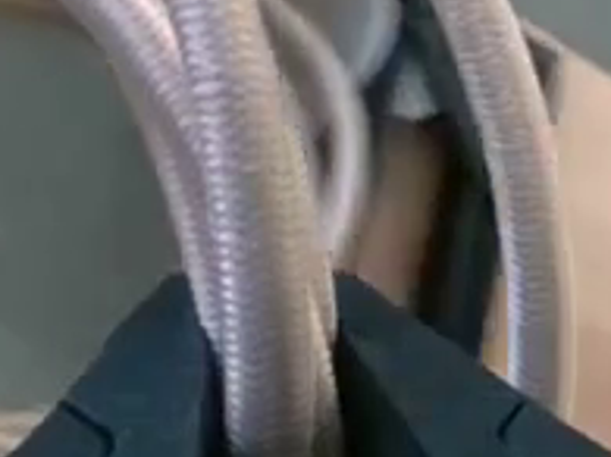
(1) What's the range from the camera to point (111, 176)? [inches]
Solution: Point (111, 176) sits about 11.3 in away.
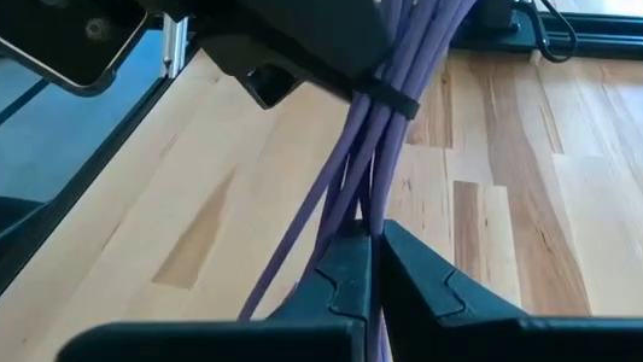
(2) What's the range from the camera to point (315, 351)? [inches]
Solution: Point (315, 351) sits about 1.4 in away.
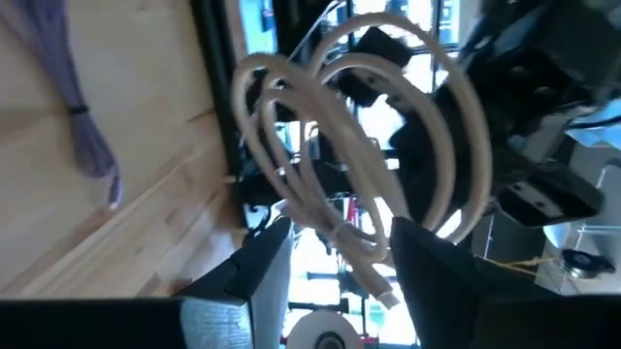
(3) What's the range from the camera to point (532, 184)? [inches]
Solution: Point (532, 184) sits about 8.2 in away.
